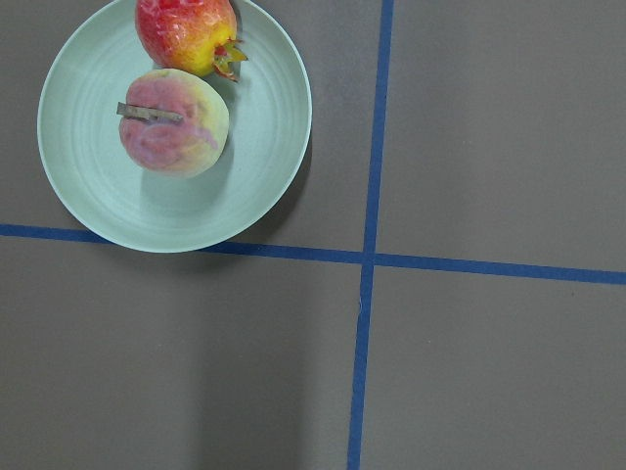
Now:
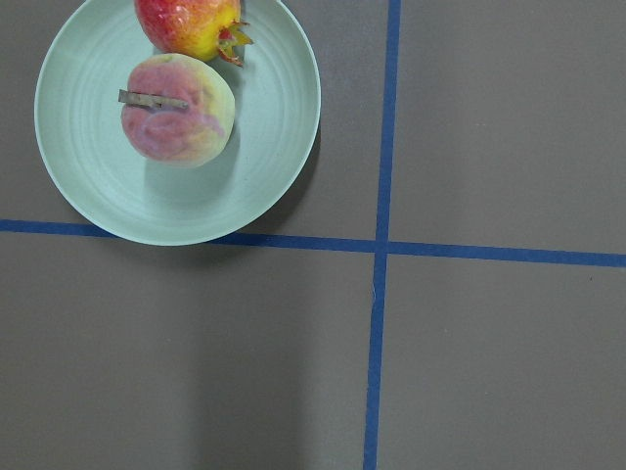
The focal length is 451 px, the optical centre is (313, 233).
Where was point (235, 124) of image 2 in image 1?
[229, 137]
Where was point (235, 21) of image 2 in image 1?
[230, 38]
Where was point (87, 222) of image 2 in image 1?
[84, 229]
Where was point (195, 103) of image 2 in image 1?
[189, 116]
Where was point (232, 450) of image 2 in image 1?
[218, 455]
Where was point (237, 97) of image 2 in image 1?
[231, 111]
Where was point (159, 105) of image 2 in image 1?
[155, 117]
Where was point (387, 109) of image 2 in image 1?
[377, 125]
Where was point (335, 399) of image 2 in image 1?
[320, 407]
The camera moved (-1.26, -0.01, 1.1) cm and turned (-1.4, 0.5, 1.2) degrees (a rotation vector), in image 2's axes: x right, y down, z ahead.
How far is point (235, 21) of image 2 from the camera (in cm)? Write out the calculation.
Match in image 1: (230, 38)
Lens distortion: small
Without the rotation = (230, 38) rotated by (1.4, -0.5, -1.2) degrees = (221, 26)
Parallax in x = 221 − 235 = -14 px
Pixels from centre = 221 − 313 = -92 px
Depth = (focal length × move right − pixels from centre × move ahead) / parallax = (451 × (-1.26) − (-92) × 1.1) / (-14) = (-568.26 − (-101.2)) / (-14) = -467.06 / (-14) = 33.4 cm
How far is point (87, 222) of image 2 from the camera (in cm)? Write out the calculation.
Match in image 1: (84, 229)
Lens distortion: small
Without the rotation = (84, 229) rotated by (1.4, -0.5, -1.2) degrees = (79, 223)
Parallax in x = 79 − 87 = -8 px, too small to triangulate
Depth ≈ 38.2 cm
